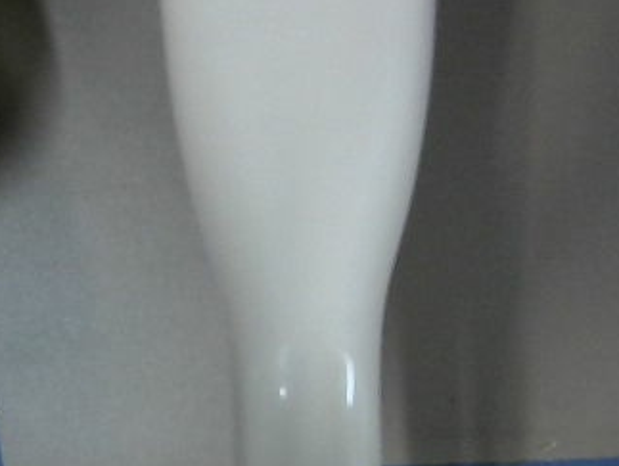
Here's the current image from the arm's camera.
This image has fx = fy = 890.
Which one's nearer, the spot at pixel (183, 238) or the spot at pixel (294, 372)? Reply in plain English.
I'd say the spot at pixel (294, 372).
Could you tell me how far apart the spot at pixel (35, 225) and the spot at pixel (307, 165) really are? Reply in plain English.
About 8.9 cm.
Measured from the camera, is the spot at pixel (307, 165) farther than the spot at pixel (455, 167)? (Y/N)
N
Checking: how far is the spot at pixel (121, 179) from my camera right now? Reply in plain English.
Somewhere near 18.8 cm.
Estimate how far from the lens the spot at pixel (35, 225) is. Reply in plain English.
Estimated at 18.9 cm.
